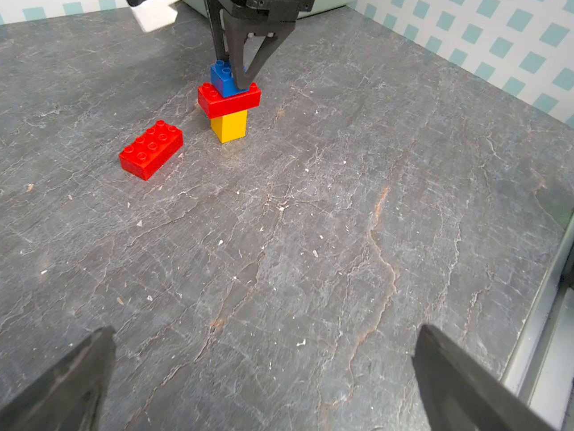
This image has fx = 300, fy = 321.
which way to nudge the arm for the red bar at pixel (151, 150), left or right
left

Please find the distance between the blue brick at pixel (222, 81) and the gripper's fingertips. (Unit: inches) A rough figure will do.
about 10 in

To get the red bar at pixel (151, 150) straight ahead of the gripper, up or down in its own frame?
down

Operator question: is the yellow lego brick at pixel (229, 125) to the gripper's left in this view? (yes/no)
yes

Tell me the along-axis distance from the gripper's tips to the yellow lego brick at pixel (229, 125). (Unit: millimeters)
about 269 mm

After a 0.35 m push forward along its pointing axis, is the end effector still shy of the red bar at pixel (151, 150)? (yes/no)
no

